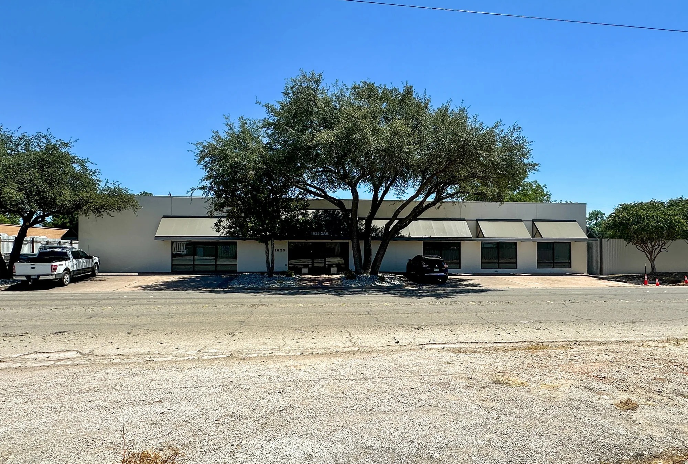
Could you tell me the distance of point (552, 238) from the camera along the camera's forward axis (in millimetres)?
28500

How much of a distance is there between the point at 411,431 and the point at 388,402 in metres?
0.70

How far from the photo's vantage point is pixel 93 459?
3445 mm

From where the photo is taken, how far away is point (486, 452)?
3.61 m

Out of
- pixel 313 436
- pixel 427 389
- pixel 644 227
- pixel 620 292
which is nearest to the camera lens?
pixel 313 436

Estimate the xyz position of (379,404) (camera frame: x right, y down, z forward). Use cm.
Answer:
(39, 189, 465)

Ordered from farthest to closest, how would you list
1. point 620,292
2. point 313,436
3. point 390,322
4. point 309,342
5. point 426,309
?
1. point 620,292
2. point 426,309
3. point 390,322
4. point 309,342
5. point 313,436

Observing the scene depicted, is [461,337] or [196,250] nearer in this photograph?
[461,337]

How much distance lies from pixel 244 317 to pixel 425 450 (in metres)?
8.19

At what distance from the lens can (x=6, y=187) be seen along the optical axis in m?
18.7

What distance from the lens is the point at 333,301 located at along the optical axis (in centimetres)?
1463

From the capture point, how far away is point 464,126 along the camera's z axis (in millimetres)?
18781

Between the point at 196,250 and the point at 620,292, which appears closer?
the point at 620,292

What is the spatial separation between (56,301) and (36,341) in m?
7.52

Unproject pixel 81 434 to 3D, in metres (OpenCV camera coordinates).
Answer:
(-2.41, 1.86, 3.88)

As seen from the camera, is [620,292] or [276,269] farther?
[276,269]

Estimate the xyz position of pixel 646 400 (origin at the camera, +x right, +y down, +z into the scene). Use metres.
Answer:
(3.43, 1.91, 4.80)

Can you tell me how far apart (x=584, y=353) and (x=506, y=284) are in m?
16.9

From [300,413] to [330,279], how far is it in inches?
787

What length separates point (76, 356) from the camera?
7082 mm

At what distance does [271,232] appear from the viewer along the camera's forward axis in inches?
867

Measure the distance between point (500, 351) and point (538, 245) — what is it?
25098mm

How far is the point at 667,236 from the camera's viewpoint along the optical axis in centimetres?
2506
